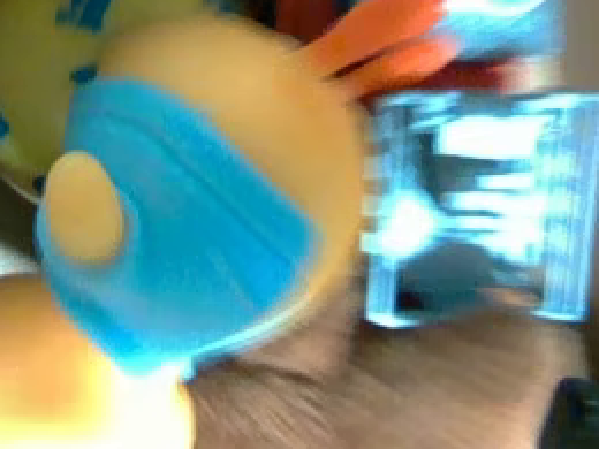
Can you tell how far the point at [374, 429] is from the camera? 139mm
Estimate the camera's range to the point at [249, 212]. 98mm
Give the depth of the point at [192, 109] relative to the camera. 97mm
